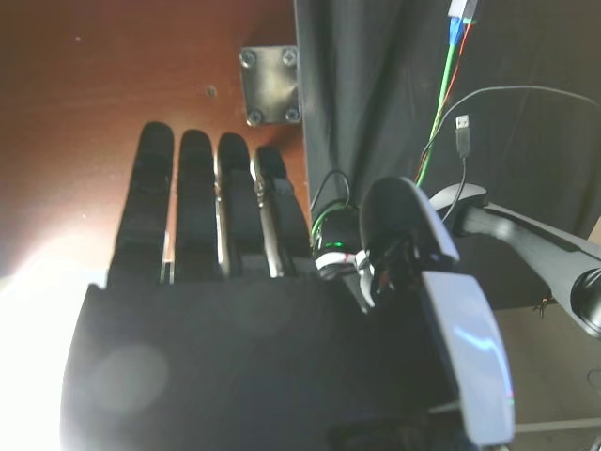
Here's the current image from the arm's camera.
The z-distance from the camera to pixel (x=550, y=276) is 39.1 cm.
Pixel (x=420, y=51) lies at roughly 57.2 cm from the camera.
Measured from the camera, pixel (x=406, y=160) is 73.0 cm away.
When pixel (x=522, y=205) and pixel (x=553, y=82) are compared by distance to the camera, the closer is pixel (x=553, y=82).
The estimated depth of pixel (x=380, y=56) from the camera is 57.0 cm.
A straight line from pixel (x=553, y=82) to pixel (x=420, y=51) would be 35.3 cm long.
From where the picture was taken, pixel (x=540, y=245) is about 40.7 cm away.
